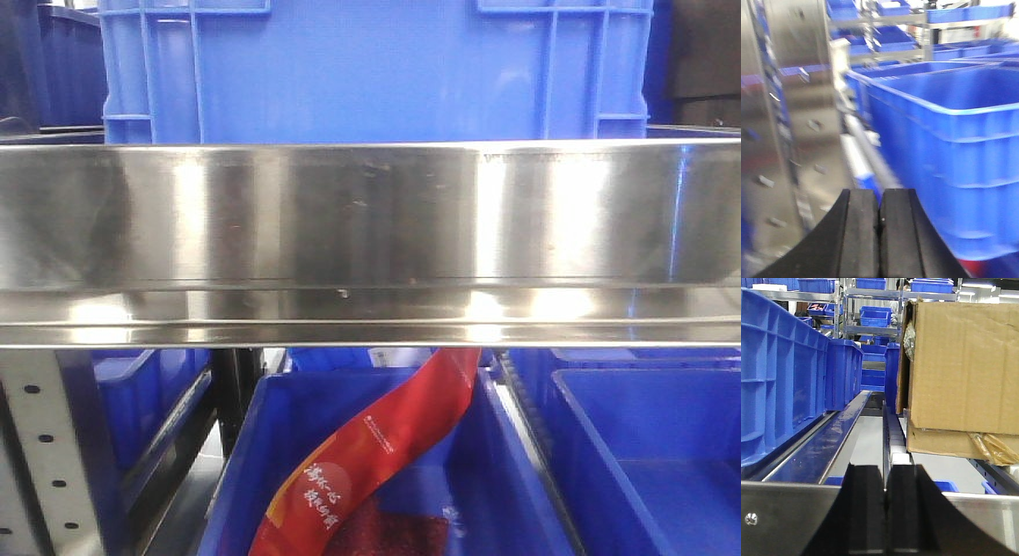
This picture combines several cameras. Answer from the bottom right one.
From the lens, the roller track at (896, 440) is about 16.6 inches away.
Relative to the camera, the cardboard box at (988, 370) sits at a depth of 13.7 inches.
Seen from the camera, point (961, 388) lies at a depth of 13.9 inches.
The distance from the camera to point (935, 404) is 14.1 inches.
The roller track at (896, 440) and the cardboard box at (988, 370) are 6.3 inches apart.
